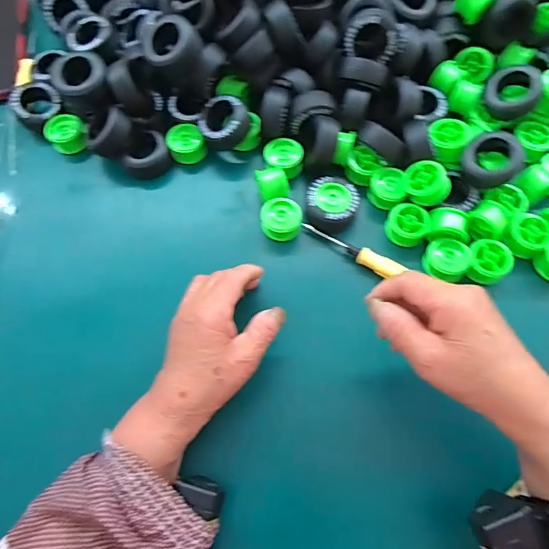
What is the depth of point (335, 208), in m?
0.385
